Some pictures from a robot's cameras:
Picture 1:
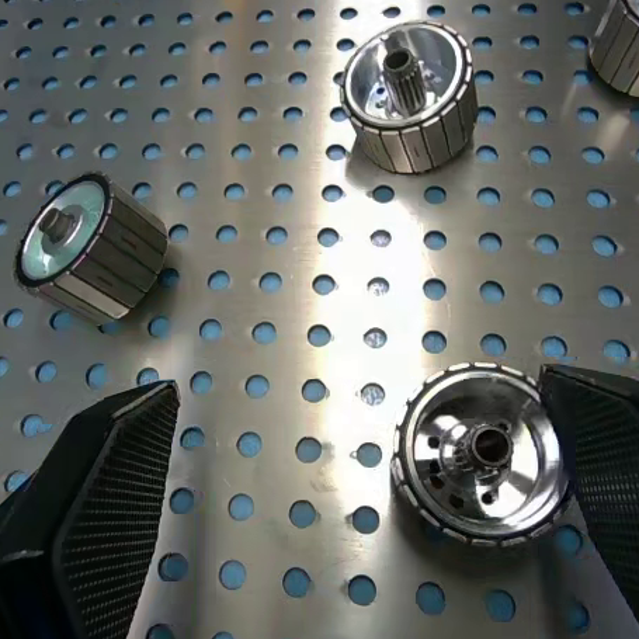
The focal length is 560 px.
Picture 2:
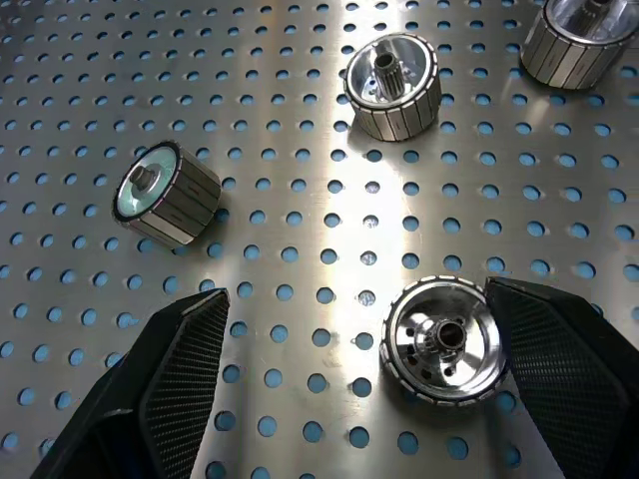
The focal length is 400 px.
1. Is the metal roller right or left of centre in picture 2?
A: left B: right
A: left
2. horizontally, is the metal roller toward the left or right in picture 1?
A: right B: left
B: left
